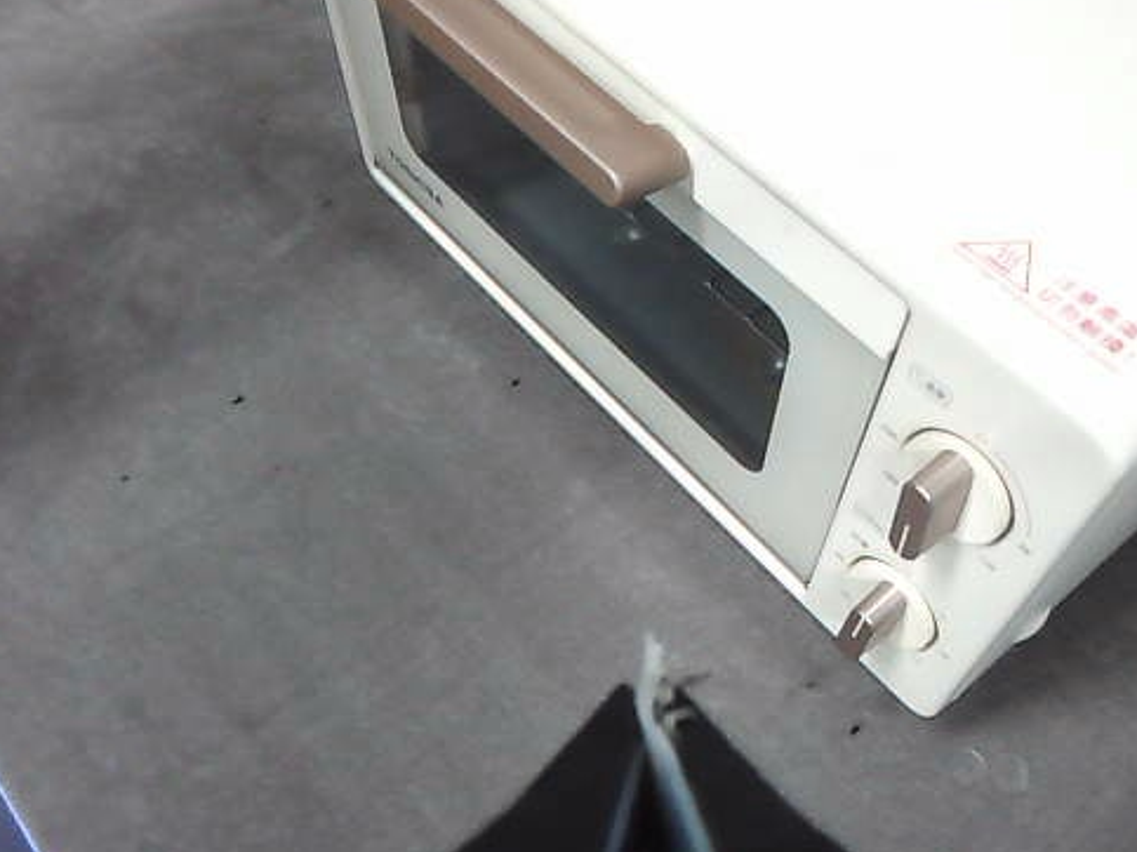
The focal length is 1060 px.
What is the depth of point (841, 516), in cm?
34.9
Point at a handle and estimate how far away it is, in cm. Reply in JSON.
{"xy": [620, 156], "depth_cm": 29.3}
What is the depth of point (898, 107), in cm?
29.1
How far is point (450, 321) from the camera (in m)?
0.51
